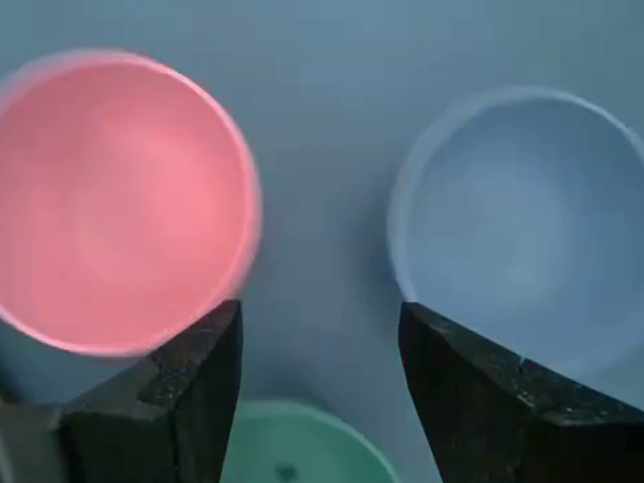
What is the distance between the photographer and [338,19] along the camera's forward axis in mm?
308

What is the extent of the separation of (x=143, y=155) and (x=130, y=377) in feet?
0.749

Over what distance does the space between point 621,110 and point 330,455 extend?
1.045ft

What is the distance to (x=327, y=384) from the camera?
29.8cm

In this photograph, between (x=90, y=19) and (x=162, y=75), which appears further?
(x=90, y=19)

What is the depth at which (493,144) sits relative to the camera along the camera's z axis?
321 millimetres

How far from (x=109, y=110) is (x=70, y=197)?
5.7 centimetres

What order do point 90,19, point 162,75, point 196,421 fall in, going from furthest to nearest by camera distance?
point 90,19, point 162,75, point 196,421

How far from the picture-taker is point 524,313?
32.0 cm

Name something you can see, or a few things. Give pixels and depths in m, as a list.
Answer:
- pink bowl (100, 202): 0.261 m
- pale blue bowl (535, 221): 0.324 m

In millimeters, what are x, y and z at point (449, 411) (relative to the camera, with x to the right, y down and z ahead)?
(23, 30, 80)

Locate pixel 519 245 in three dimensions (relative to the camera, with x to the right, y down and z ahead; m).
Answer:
(0.138, 0.003, 0.321)

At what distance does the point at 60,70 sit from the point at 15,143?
46 millimetres

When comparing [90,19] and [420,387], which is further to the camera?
[90,19]

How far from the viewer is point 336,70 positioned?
306mm

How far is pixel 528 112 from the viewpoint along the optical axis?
0.326 metres

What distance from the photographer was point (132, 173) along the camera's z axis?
0.265m

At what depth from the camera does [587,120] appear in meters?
0.331
